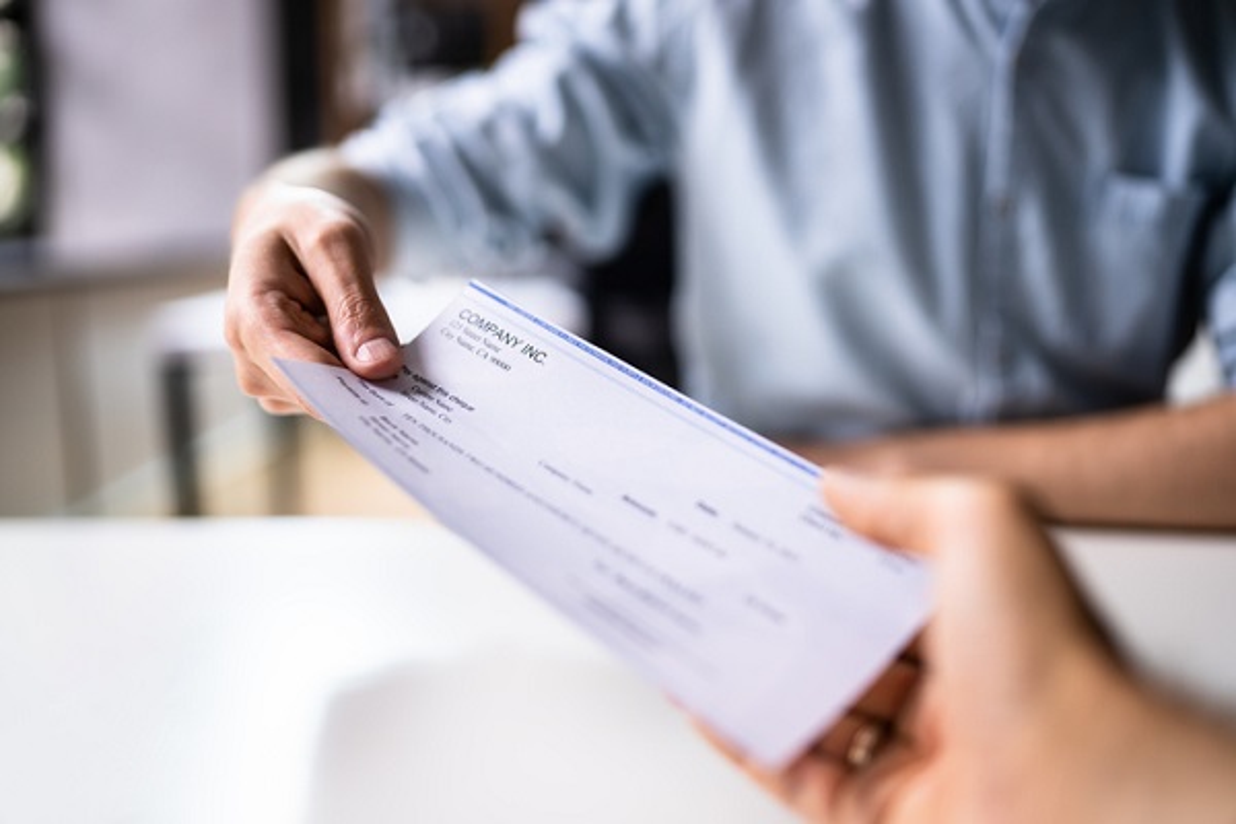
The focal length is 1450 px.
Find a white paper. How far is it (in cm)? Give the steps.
Location: (639, 518)
Edge pixels: (281, 363), (874, 672)
Size in the image = √((874 − 281)² + (672 − 363)²) = 669 px
Actual size ≈ 19.0 cm
Depth = focal length × actual size ÷ size in the image = 1450 × 19.0 ÷ 669 = 41.2 cm
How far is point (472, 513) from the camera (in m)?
0.412
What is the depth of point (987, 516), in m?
0.380
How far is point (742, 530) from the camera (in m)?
0.410
